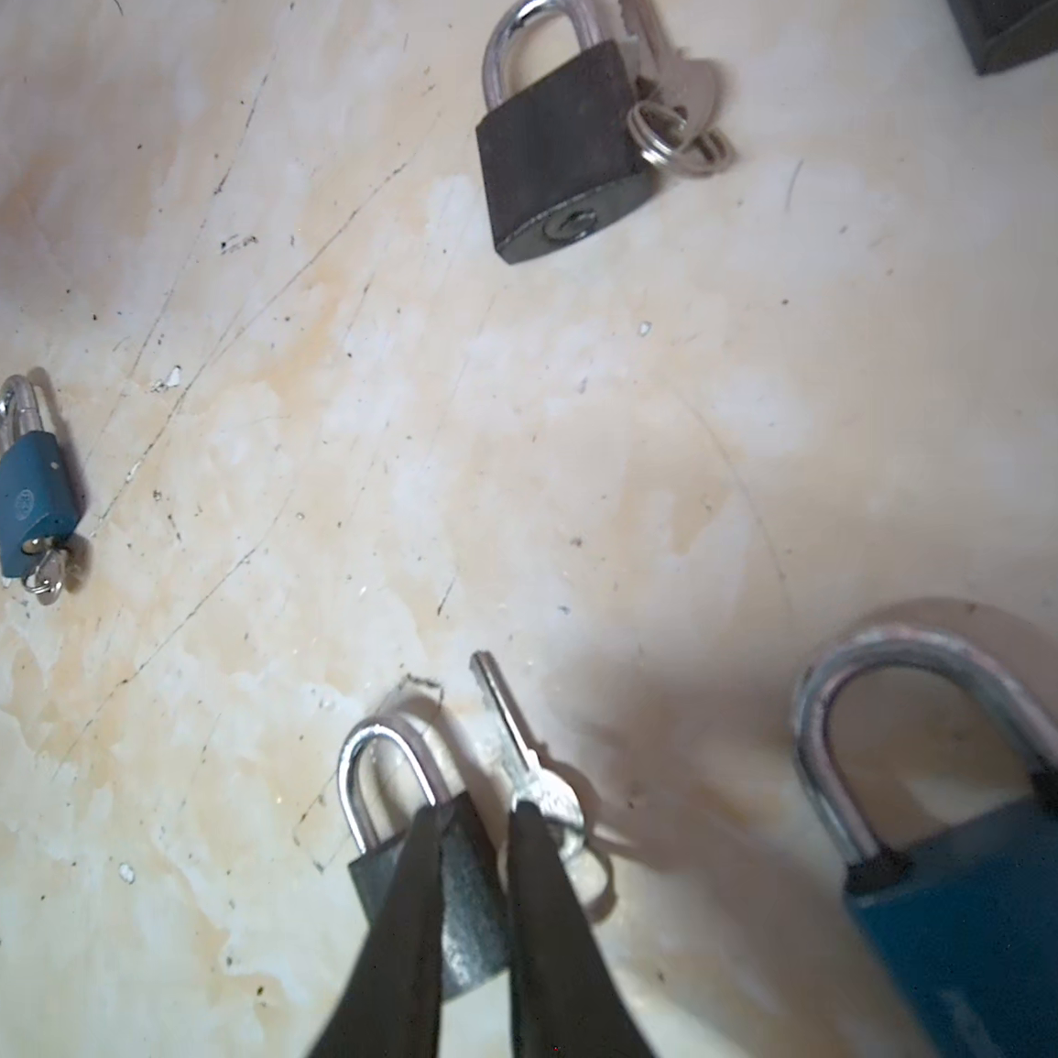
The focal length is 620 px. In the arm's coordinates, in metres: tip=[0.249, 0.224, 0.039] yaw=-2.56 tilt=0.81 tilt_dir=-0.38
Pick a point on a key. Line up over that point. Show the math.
Key: at (525, 769)
Spot straight below the gripper: (540, 796)
Gap right in the picture ~ -0.003 m
Gap up in the picture ~ 0.004 m
Picture right, in the arm's axes = (cos(yaw), sin(yaw)) = (cos(-2.56), sin(-2.56)) = (-0.836, -0.549)
Picture up, in the arm's axes = (-sin(yaw), cos(yaw)) = (0.549, -0.836)
Move = gap right * picture right + gap up * picture up = -0.003 * (-0.836, -0.549) + 0.004 * (0.549, -0.836) = (0.005, -0.002) m
Goal = tip + move = (0.249, 0.224) + (0.005, -0.002) = (0.254, 0.222) m
Length of the move = sqrt(0.005**2 + (-0.002)**2) = 0.005 m
Lined up before the move (within 0.02 m)? 0.005 < 0.02, so yes
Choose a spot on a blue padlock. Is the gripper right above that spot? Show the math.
Blue padlock: at (30, 498)
Spot straight below the gripper: (540, 796)
Gap right in the picture ~ -0.181 m
Gap up in the picture ~ 0.069 m
Picture right, in the arm's axes = (cos(yaw), sin(yaw)) = (cos(-2.56), sin(-2.56)) = (-0.836, -0.549)
Picture up, in the arm's axes = (-sin(yaw), cos(yaw)) = (0.549, -0.836)
Move = gap right * picture right + gap up * picture up = -0.181 * (-0.836, -0.549) + 0.069 * (0.549, -0.836) = (0.189, 0.042) m
Goal = tip + move = (0.249, 0.224) + (0.189, 0.042) = (0.438, 0.266) m
Length of the move = sqrt(0.189**2 + 0.042**2) = 0.194 m
Lined up (within 0.02 m)? 0.194 >= 0.02, so no
